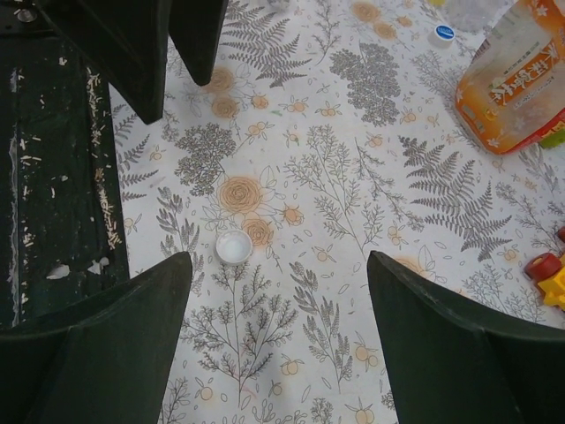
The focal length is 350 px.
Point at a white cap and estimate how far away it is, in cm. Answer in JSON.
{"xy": [442, 35], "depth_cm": 44.6}
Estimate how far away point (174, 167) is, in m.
0.339
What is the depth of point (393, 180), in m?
0.363
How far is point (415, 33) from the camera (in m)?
0.462
